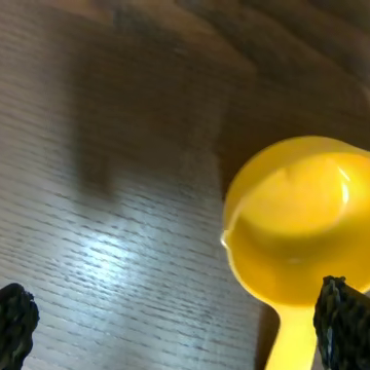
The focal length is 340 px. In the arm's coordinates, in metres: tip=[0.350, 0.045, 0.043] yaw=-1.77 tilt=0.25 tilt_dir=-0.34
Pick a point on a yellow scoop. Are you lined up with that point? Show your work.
Yellow scoop: pixel (319, 222)
Where the gripper would land: (170, 238)
Offset right in the image ≈ 0.065 m
Offset up in the image ≈ 0.008 m
Image right, in the arm's axes = (cos(yaw), sin(yaw)) = (cos(-1.77), sin(-1.77)) = (-0.198, -0.980)
Image up, in the arm's axes = (-sin(yaw), cos(yaw)) = (0.980, -0.198)
Move = offset right · image right + offset up · image up = 0.065 · (-0.198, -0.980) + 0.008 · (0.980, -0.198) = (-0.005, -0.065) m
New position = tip + move = (0.350, 0.045) + (-0.005, -0.065) = (0.345, -0.020) m
Length of the move = √((-0.005)² + (-0.065)²) = 0.065 m
Lined up (within 0.02 m)? 0.065 ≥ 0.02, so no
